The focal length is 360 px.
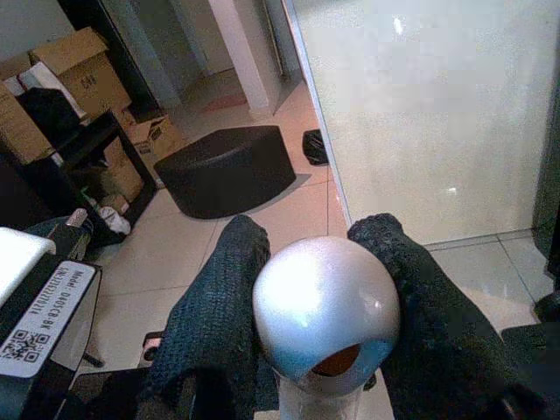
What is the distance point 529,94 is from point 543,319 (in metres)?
0.531

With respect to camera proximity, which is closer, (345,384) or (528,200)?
(345,384)

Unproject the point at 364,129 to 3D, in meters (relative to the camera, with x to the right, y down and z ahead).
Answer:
(0.226, -0.198, 0.922)

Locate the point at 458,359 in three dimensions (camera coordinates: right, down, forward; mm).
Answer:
(30, 25, 57)

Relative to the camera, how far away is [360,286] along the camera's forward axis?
0.065 meters

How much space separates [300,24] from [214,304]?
860 mm

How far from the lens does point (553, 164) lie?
0.843m

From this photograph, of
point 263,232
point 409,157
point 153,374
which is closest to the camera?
point 153,374

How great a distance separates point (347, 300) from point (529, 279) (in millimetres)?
1095

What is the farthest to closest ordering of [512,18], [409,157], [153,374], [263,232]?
1. [409,157]
2. [512,18]
3. [263,232]
4. [153,374]

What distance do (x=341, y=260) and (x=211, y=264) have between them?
1.05 inches

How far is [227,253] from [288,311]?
0.064 ft

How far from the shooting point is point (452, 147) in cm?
91.0

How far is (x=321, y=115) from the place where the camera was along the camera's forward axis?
3.011 feet

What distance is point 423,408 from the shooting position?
0.209 ft

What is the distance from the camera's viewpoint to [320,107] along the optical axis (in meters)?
0.906

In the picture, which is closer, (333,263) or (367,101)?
(333,263)

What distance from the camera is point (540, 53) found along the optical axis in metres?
0.758

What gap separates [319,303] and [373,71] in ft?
2.857

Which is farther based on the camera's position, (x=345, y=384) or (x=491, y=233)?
(x=491, y=233)

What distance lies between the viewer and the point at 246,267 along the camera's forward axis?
0.073 m

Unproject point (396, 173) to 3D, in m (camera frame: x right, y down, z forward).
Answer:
(0.330, -0.088, 0.979)

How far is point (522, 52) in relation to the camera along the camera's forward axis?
2.497ft
